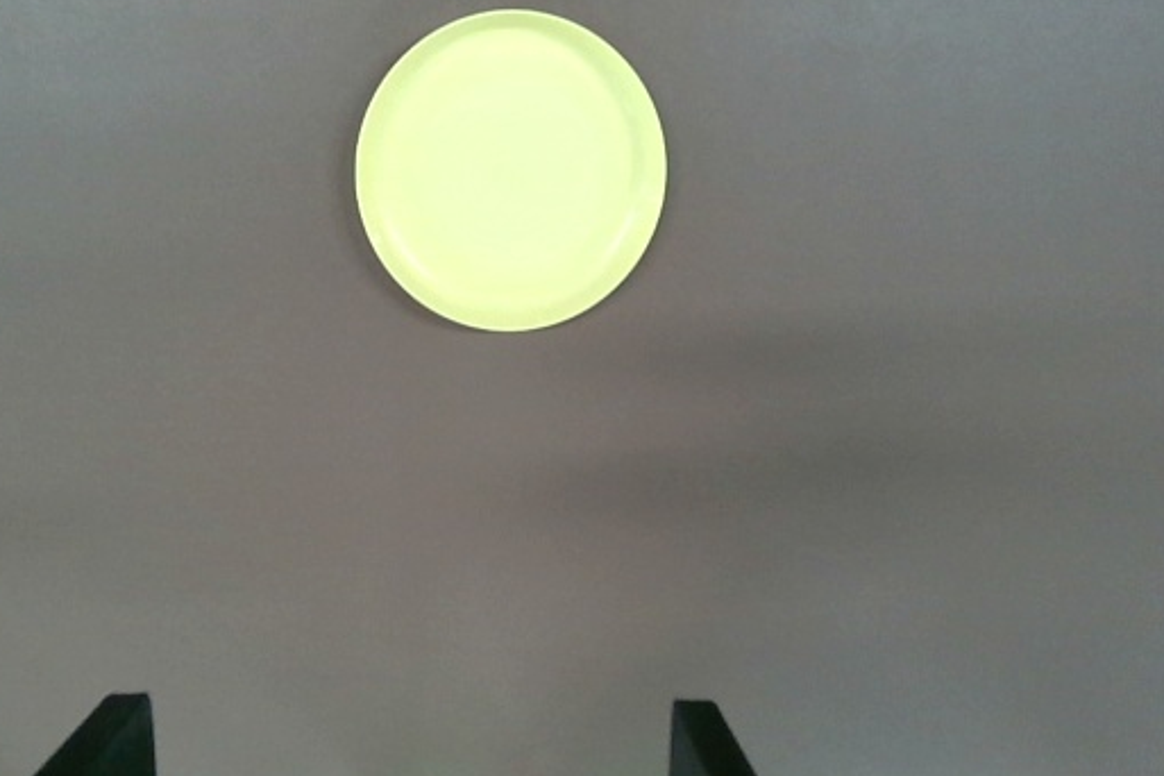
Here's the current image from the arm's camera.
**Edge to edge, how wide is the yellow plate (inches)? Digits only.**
7.2

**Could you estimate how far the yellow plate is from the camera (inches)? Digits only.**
20.7

